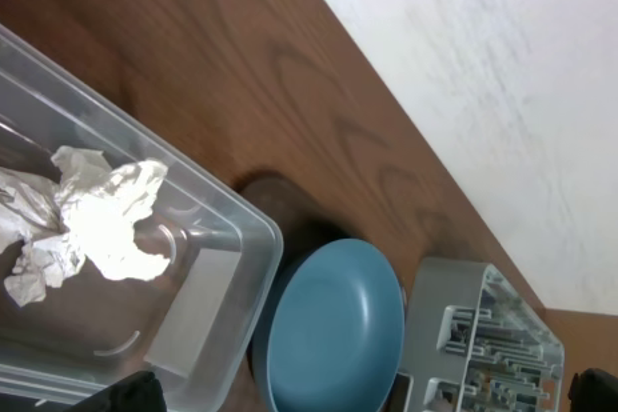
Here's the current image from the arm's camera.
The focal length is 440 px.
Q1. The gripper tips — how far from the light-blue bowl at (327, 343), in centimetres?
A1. 38.8 cm

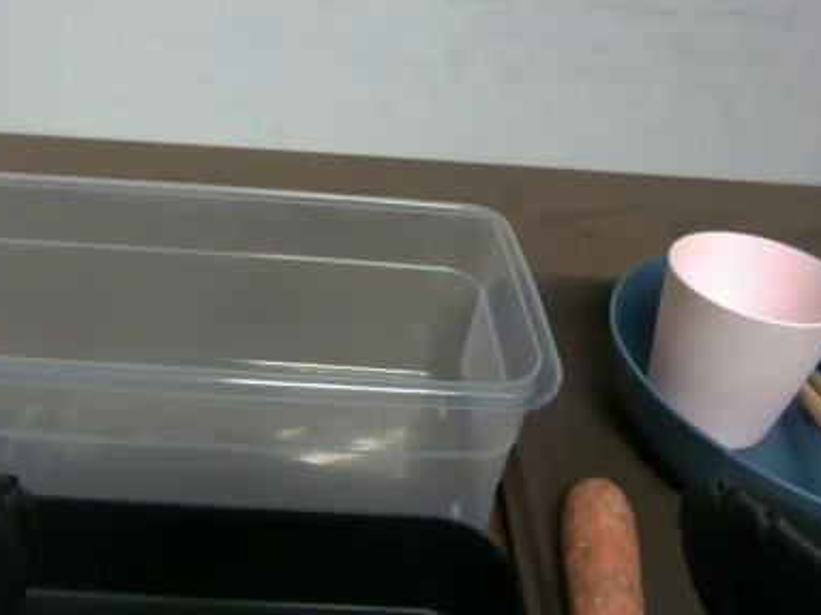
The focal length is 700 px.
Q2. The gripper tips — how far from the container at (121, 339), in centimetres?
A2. 29.2 cm

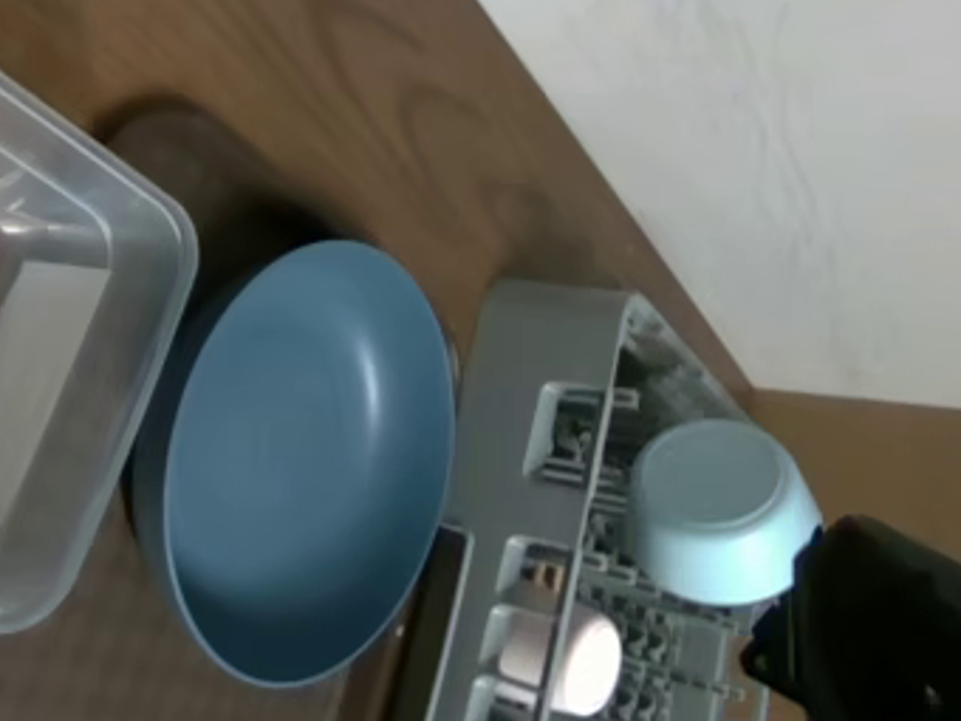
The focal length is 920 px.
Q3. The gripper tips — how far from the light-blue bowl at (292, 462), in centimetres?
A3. 38.8 cm

